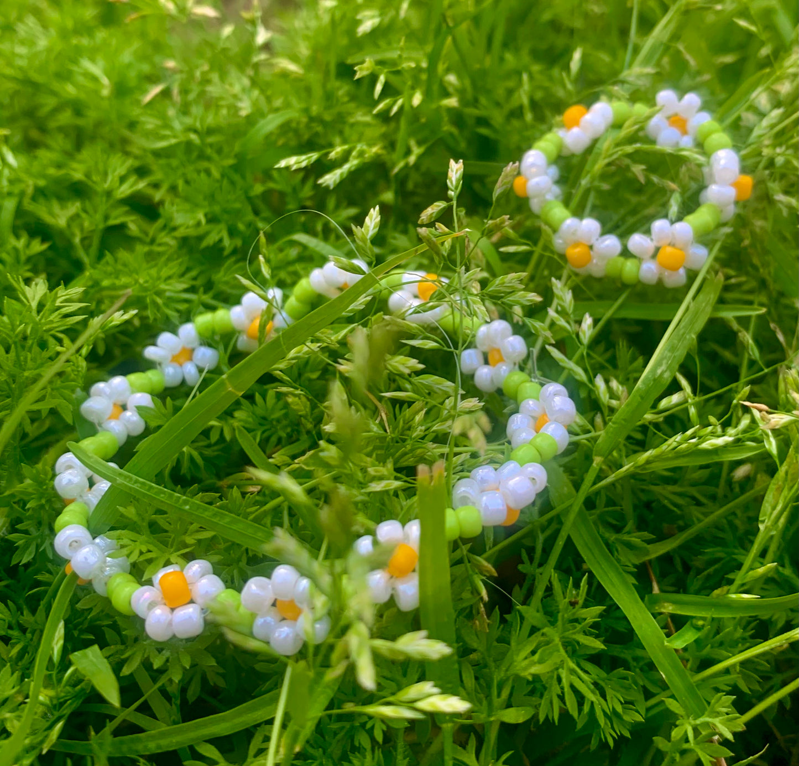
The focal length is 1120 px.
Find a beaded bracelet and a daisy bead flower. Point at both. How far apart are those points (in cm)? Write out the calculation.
Beaded bracelet: at (286, 585), depth ≈ 12.6 cm
Daisy bead flower: at (283, 610), depth ≈ 12.9 cm
Offset across the image ≈ 0.3 cm
Depth offset = 12.9 - 12.6 = 0.3 cm
Distance = sqrt(offset across the image^2 + depth offset^2) = sqrt(0.3^2 + 0.3^2) = 0.4 cm
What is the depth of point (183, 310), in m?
0.17
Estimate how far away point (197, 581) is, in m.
0.13
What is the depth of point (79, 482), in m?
0.14
